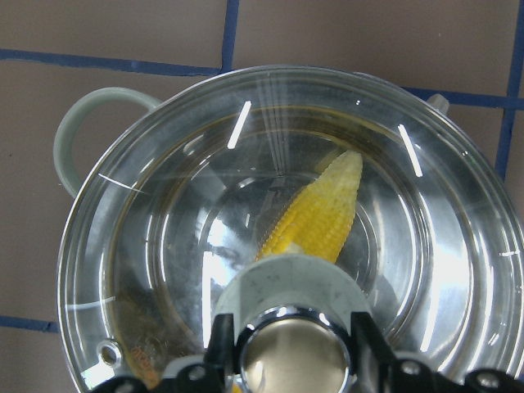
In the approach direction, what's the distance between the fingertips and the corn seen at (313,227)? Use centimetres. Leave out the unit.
7.8
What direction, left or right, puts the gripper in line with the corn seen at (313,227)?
right
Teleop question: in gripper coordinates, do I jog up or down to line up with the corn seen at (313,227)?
up
